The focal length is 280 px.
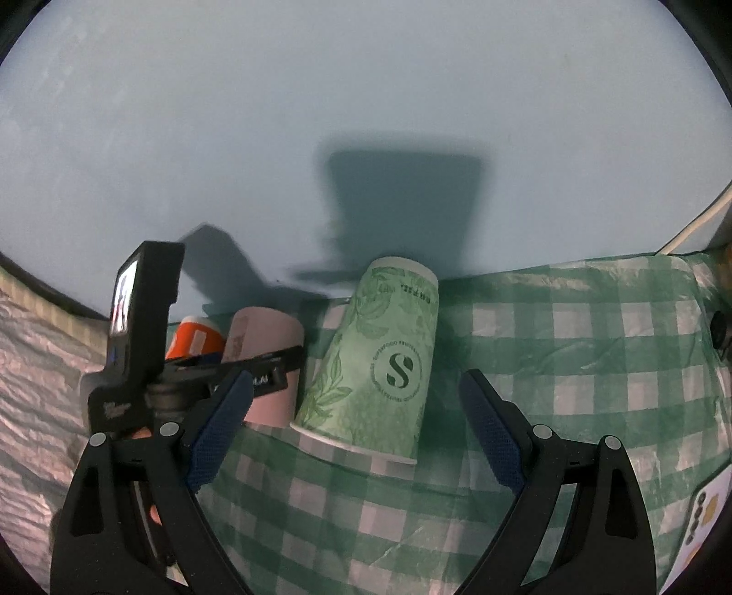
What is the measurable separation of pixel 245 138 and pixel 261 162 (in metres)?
0.018

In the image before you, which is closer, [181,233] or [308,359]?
[181,233]

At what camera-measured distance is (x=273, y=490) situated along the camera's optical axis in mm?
211

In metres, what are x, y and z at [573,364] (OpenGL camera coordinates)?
(0.162, -0.049, -0.160)

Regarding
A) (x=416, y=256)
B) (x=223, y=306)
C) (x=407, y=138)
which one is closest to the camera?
(x=407, y=138)

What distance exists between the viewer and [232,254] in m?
0.221

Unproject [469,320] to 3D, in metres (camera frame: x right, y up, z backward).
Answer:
(0.091, -0.018, -0.212)

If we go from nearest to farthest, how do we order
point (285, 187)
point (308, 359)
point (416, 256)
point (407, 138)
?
point (407, 138) → point (285, 187) → point (416, 256) → point (308, 359)

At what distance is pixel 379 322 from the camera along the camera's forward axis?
0.555ft

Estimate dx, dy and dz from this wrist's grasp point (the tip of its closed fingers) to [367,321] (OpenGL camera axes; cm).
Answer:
(0.7, 2.2, -4.2)

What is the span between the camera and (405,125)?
0.112 m

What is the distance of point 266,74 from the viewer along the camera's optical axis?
0.089 metres

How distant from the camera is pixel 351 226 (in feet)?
0.599

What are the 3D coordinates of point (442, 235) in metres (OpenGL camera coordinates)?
(0.059, 0.042, -0.182)

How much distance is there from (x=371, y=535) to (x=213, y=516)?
18.9 cm

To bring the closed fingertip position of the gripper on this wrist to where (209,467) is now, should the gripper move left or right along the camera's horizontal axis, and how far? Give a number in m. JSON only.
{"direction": "left", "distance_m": 0.045}

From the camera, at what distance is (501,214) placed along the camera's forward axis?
0.155m

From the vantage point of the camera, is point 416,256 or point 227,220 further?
point 416,256

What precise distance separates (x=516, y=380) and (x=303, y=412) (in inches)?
5.91

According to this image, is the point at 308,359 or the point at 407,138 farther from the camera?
the point at 308,359

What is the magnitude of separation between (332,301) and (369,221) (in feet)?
0.380

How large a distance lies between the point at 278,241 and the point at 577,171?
0.206m

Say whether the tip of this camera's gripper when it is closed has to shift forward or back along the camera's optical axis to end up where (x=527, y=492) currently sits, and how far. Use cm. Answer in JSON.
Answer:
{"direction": "back", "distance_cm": 8.5}

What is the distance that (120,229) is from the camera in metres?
0.185

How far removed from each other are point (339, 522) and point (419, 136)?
0.271 m

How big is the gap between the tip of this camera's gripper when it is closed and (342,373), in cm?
2.8

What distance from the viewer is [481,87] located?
86mm
